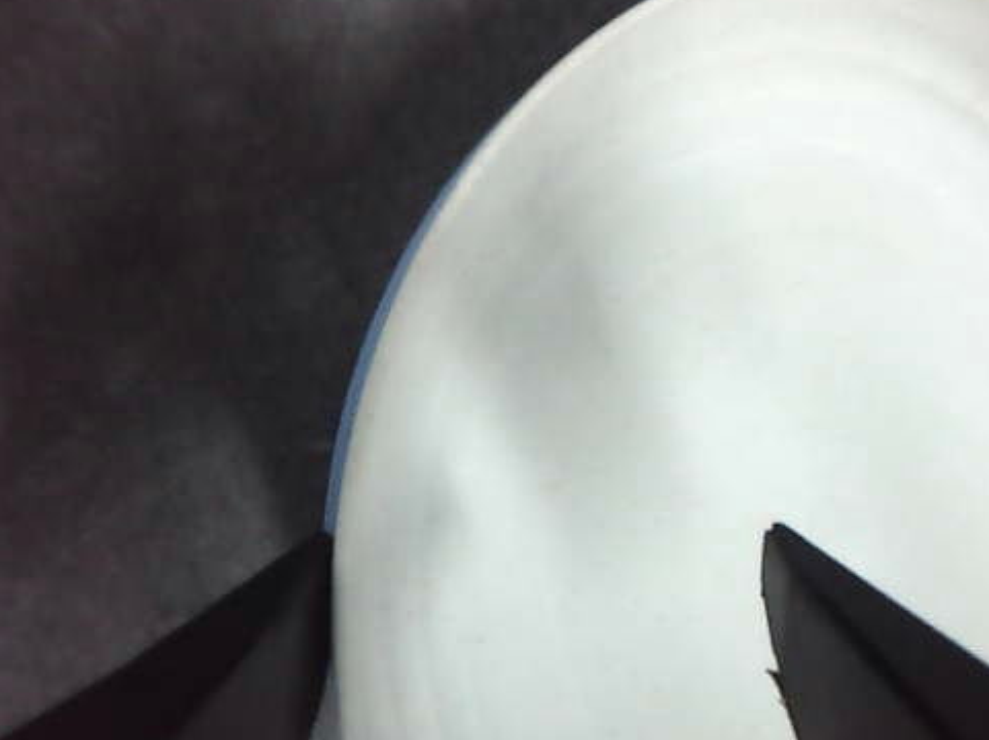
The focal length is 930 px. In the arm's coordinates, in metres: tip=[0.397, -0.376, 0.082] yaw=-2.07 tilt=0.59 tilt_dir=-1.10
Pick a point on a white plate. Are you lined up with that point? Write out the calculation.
White plate: at (823, 253)
Spot straight below the gripper: (504, 538)
Gap right in the image ≈ 0.065 m
Gap up in the image ≈ 0.050 m
Image right, in the arm's axes = (cos(yaw), sin(yaw)) = (cos(-2.07), sin(-2.07)) = (-0.479, -0.878)
Image up, in the arm's axes = (-sin(yaw), cos(yaw)) = (0.878, -0.479)
Move = gap right · image right + gap up · image up = 0.065 · (-0.479, -0.878) + 0.050 · (0.878, -0.479) = (0.013, -0.081) m
Target = tip + move = (0.397, -0.376) + (0.013, -0.081) = (0.410, -0.457) m
Length of the move = √(0.013² + (-0.081)²) = 0.082 m
Lined up (within 0.02 m)? 0.082 ≥ 0.02, so no
